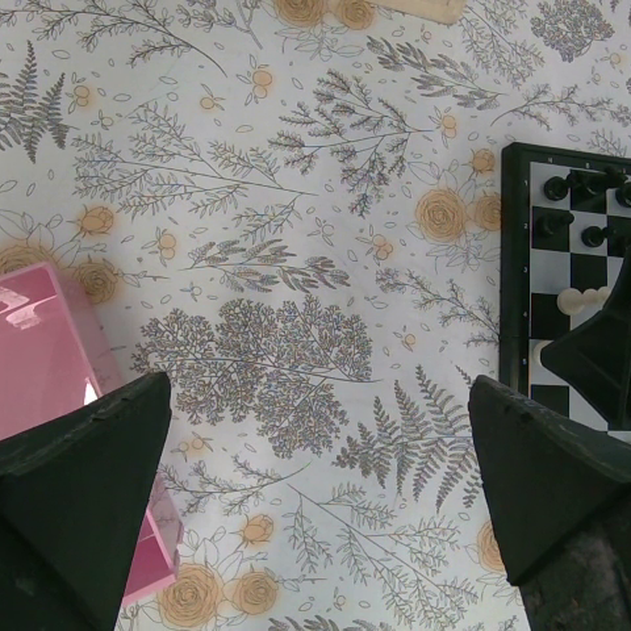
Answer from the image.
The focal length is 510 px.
How far do I shift left or right to line up with the pink box near (3, 355)? Measure in m.
=> left: 0.189
Robot, how far forward along the approach axis is the pink box near (3, 355) from your fingertips? Measure in m. Just the number.
=> 0.097
In a straight line, how far is the small chequered black-bordered board near (540, 266) from the fingertips? Measure in m. Just the number.
=> 0.273
